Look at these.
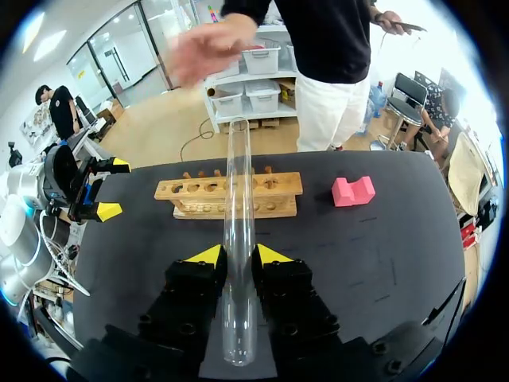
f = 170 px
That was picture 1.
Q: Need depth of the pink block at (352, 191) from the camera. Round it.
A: 0.28 meters
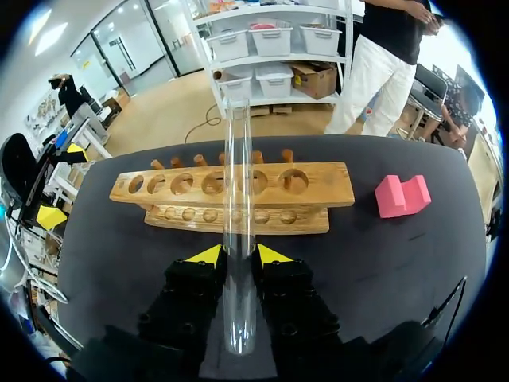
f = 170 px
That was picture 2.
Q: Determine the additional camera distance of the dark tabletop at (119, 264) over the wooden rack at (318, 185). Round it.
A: 0.08 meters
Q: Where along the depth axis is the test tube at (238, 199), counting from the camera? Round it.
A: 0.10 meters
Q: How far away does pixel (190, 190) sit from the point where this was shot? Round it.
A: 0.13 meters
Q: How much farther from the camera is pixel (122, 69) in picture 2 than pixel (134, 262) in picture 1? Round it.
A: 2.35 meters
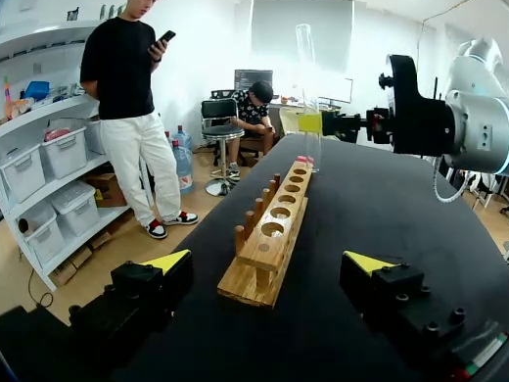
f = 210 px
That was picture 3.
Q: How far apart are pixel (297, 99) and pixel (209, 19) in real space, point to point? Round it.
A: 1.66 meters
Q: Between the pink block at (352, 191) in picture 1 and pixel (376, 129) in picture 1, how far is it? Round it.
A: 1.83 meters
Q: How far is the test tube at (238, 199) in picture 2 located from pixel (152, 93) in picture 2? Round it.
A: 3.58 meters
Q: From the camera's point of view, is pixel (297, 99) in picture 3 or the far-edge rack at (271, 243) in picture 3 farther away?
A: pixel (297, 99) in picture 3
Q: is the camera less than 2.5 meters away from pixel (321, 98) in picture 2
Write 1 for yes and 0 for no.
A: 1
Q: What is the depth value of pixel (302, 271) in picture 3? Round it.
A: 0.26 meters
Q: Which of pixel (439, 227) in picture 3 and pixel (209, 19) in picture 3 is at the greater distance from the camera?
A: pixel (209, 19) in picture 3
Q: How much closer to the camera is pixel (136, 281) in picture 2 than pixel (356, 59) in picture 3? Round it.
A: 1.99 meters
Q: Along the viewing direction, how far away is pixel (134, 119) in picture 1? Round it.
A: 2.46 meters
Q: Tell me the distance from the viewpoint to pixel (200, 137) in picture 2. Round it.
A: 1.50 meters
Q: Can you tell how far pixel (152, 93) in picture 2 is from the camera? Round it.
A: 2.59 meters
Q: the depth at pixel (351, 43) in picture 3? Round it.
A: 2.06 meters
